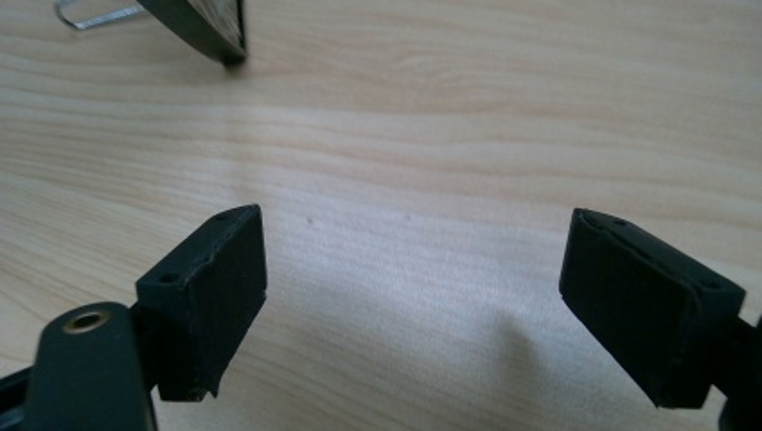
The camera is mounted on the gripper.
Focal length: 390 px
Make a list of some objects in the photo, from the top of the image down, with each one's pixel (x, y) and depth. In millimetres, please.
- dark metal object: [671, 322], 80 mm
- dark metal object: [97, 365], 63 mm

